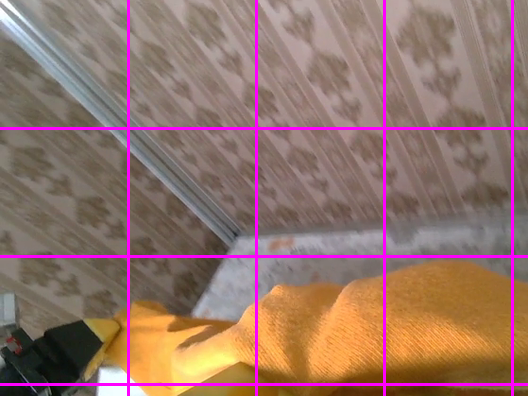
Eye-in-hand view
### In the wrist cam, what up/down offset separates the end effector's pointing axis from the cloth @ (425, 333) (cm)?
Up: 2.4 centimeters.

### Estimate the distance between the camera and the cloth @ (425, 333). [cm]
6.7 centimeters.

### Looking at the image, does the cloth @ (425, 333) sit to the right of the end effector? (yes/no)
Yes.

